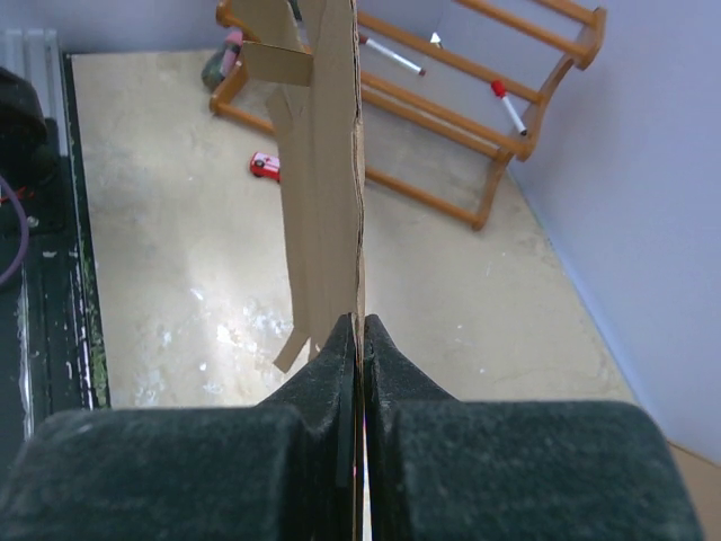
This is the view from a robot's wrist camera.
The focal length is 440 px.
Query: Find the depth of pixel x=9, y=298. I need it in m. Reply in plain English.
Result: Relative to the camera, pixel x=9, y=298 sits at a depth of 0.539 m.
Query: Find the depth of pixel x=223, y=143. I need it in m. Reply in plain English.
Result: Relative to the camera, pixel x=223, y=143 sits at a depth of 0.723 m.
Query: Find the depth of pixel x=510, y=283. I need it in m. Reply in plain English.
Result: Relative to the camera, pixel x=510, y=283 sits at a depth of 0.721 m.
